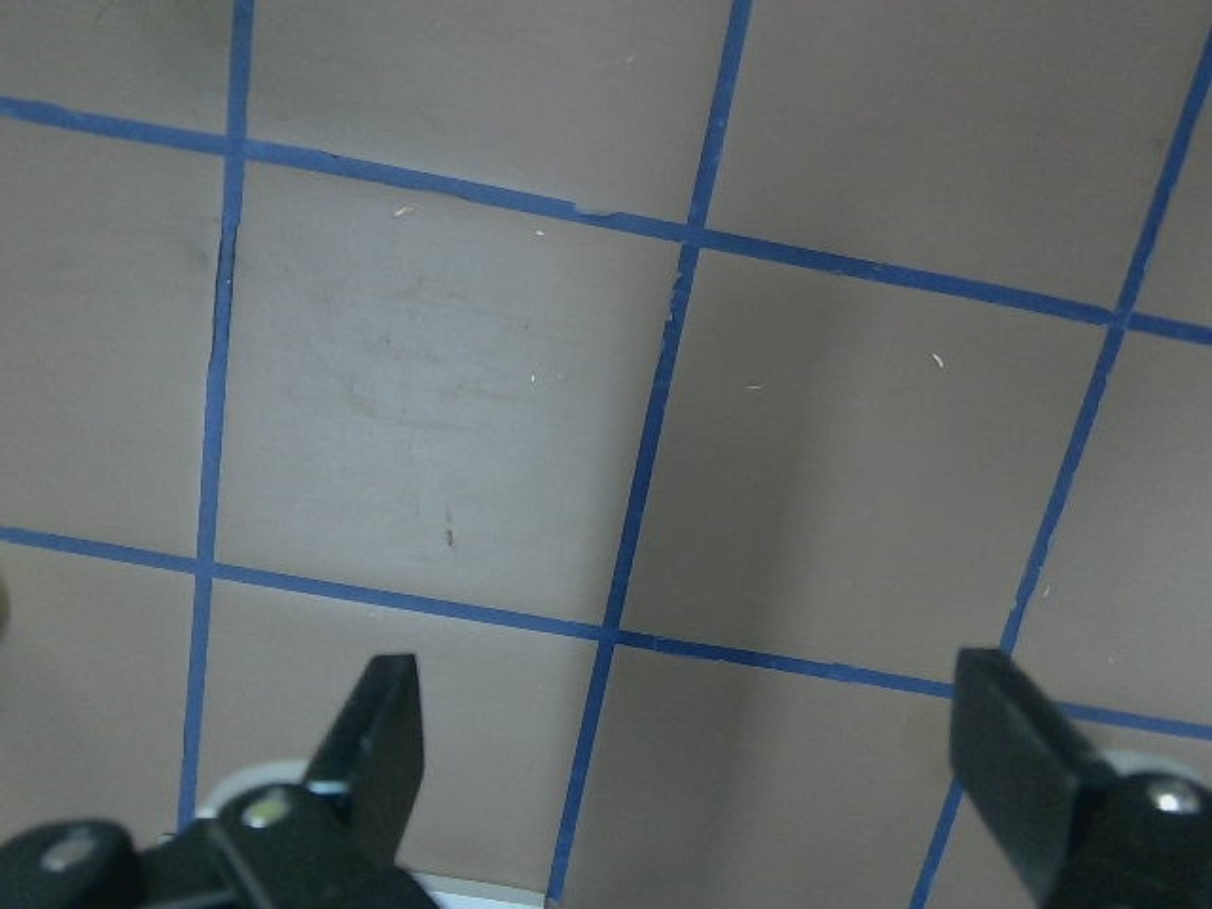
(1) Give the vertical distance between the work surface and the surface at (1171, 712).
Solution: about 0.0 centimetres
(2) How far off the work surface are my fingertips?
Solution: about 33.7 centimetres
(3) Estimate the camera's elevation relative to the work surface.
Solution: about 47.9 centimetres
